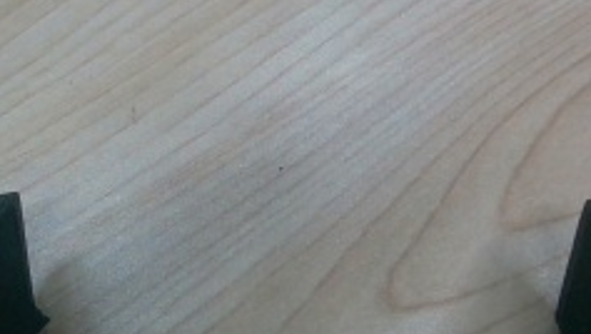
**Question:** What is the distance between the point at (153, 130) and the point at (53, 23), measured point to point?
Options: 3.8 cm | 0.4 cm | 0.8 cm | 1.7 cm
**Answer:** 3.8 cm

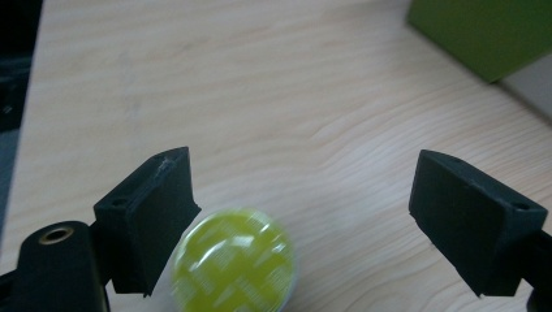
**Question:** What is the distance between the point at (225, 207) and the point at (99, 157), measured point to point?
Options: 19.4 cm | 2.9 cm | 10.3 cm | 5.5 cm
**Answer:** 10.3 cm

